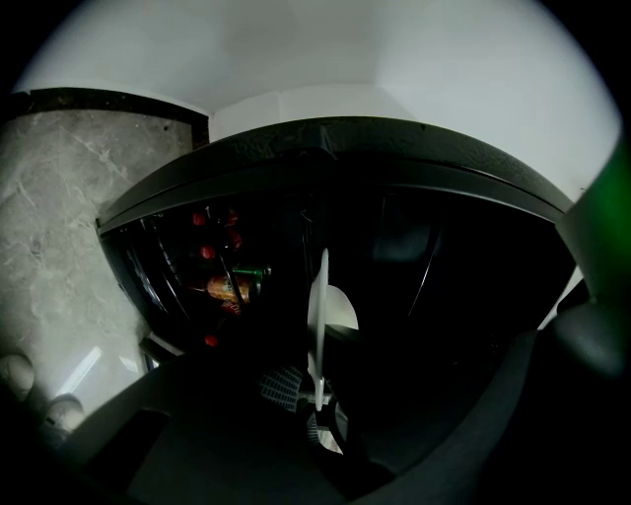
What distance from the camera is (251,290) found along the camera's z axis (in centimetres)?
28.5

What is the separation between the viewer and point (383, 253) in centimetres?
38.2

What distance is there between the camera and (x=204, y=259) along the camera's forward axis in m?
0.270

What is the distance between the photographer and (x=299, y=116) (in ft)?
1.144

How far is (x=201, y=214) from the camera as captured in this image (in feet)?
0.761

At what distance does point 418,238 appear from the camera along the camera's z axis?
13.73 inches
